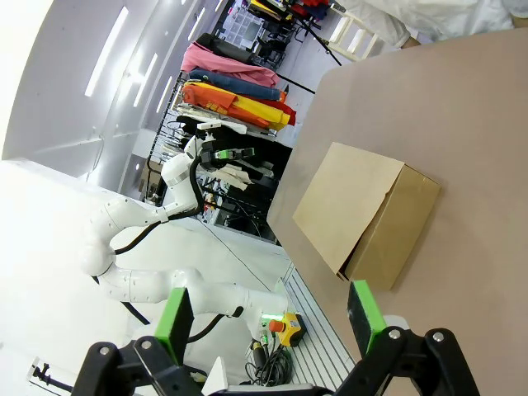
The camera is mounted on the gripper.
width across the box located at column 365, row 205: 18.4 centimeters.
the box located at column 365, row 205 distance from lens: 41.3 centimeters.
